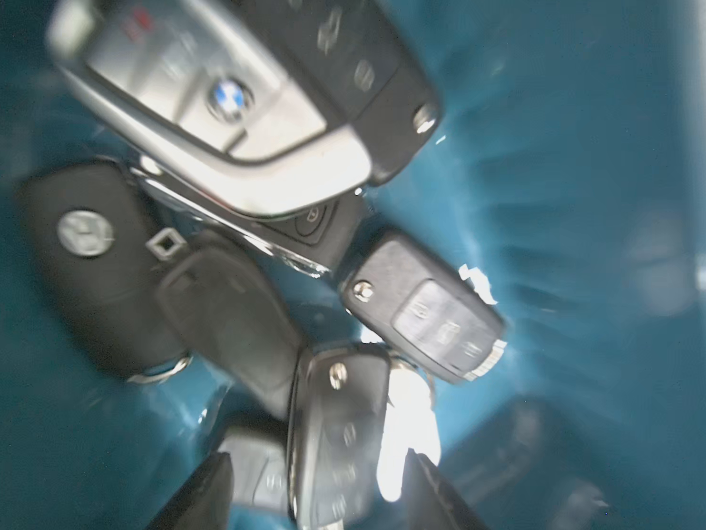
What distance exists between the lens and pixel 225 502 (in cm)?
8.1

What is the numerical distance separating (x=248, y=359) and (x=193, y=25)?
85 mm

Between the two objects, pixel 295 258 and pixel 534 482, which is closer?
pixel 295 258

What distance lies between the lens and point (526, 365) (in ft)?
0.483

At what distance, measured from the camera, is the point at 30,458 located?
0.074m

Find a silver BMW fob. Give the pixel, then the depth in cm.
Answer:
[211, 92], 7.4 cm

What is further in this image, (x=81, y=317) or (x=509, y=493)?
(x=509, y=493)

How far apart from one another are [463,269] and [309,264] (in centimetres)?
6.6

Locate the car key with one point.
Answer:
(336, 429)

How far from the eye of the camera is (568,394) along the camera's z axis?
0.147m

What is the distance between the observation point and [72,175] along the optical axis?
0.292 feet

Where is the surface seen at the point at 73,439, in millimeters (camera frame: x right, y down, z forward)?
(-85, 49, 86)

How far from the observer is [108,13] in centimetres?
6.7

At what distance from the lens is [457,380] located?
127 millimetres

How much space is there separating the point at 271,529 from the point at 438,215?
0.152 metres

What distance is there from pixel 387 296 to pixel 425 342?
2.2 centimetres

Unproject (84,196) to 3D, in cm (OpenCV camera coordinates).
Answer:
(-8.1, -1.9, 9.0)

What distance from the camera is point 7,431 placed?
7.1 centimetres

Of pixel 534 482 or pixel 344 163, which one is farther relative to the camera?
pixel 534 482
